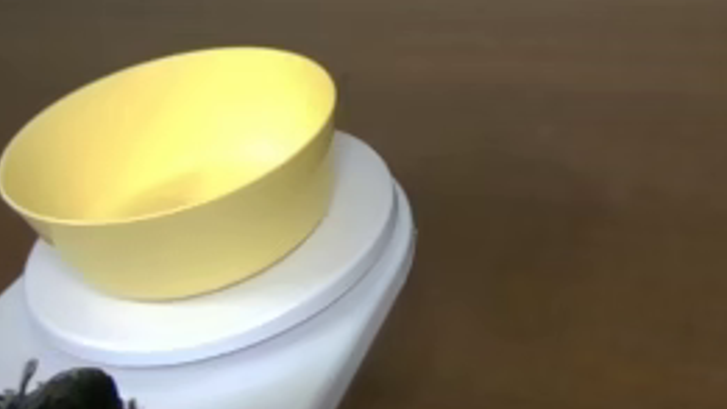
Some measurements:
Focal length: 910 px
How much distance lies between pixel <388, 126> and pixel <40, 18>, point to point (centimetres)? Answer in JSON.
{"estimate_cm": 34.7}
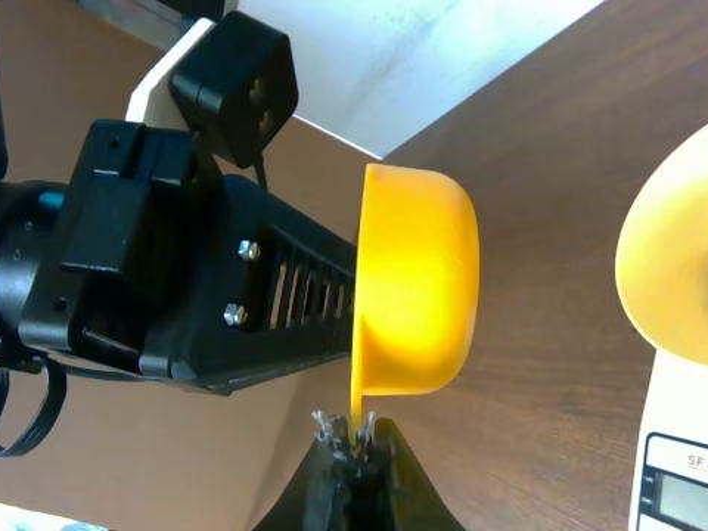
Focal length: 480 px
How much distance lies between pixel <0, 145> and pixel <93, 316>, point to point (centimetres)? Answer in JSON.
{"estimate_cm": 9.2}
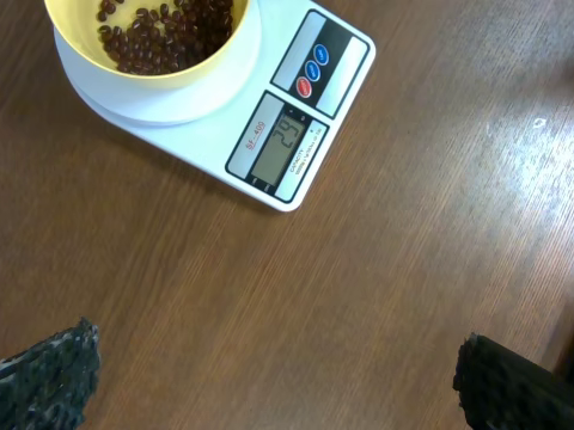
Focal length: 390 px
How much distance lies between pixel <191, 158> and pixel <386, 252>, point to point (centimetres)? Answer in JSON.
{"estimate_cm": 16.7}
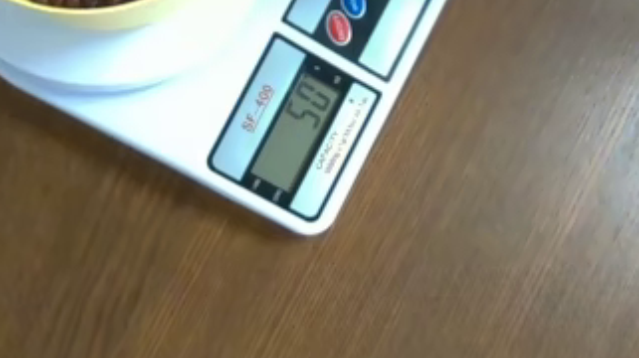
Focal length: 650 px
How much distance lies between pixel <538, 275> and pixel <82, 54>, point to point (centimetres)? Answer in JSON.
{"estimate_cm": 23.0}
